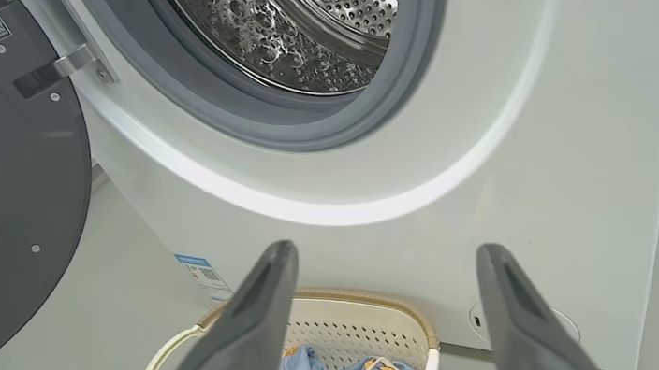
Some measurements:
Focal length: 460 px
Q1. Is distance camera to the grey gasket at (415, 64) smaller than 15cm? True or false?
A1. false

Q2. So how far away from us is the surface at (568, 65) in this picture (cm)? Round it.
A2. 26cm

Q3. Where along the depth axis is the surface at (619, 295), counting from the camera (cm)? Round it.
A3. 36cm

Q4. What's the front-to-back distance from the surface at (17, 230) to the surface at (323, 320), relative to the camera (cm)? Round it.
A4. 7cm

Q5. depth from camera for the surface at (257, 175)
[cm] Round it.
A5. 47cm

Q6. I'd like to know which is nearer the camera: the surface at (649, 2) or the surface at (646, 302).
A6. the surface at (649, 2)

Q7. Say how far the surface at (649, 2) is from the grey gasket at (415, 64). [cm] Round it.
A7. 14cm

